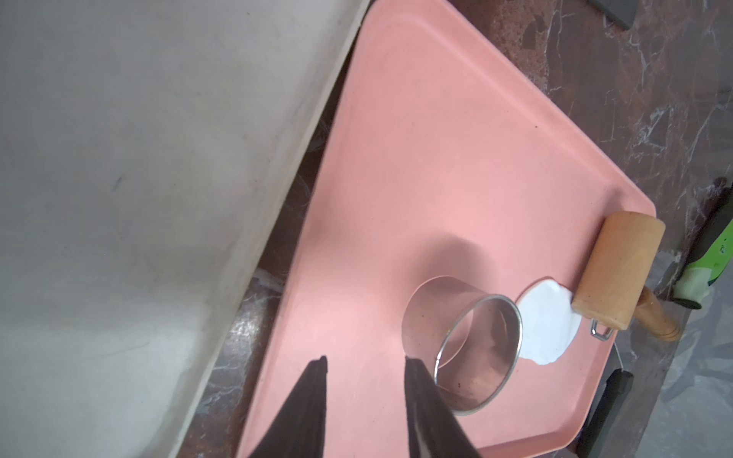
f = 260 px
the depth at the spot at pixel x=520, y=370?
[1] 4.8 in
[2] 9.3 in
2
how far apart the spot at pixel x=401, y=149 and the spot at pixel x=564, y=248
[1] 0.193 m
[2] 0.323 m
1
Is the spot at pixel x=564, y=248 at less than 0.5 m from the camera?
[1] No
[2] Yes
2
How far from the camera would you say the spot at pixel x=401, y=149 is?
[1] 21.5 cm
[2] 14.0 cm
2
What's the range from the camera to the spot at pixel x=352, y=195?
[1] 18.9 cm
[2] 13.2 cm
2
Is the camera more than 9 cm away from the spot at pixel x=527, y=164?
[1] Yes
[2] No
1
